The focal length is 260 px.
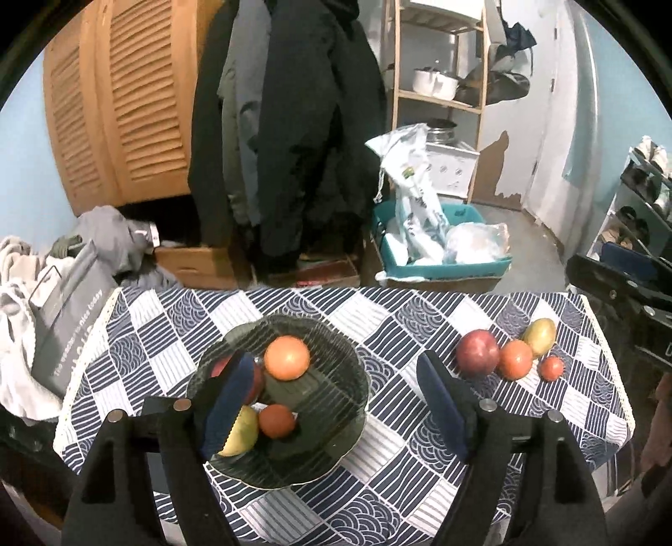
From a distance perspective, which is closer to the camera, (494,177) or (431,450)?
(431,450)

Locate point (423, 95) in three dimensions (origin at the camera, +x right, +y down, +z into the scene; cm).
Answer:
(26.3, -54.7, 57.3)

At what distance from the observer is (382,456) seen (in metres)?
0.25

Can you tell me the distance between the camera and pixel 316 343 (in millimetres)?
368

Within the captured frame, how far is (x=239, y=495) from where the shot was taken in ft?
0.72

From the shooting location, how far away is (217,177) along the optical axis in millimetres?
525

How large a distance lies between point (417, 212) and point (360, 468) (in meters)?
0.53

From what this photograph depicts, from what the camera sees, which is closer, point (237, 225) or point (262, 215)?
point (262, 215)

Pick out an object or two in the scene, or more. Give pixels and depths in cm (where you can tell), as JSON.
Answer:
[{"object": "checked tablecloth", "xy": [403, 319], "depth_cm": 40.7}, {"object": "yellow-green fruit", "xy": [246, 433], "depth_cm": 25.0}, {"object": "teal bin", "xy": [443, 269], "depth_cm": 55.2}, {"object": "grey tote bag", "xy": [63, 319]}, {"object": "small orange-red fruit", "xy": [276, 421], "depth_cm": 27.1}, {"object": "mango", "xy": [539, 336], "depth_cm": 33.8}]

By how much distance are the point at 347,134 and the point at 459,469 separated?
2.133ft

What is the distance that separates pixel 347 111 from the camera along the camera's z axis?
0.48m

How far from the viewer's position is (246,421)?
25.9 cm

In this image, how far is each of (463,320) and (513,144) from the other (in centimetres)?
162.7

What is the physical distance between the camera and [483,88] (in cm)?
52.0

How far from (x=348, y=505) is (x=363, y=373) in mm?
174

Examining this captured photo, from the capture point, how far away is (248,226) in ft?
2.02

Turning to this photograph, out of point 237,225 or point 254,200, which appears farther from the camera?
point 237,225

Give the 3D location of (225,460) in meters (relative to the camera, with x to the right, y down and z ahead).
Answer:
(-0.134, 0.220, 0.242)
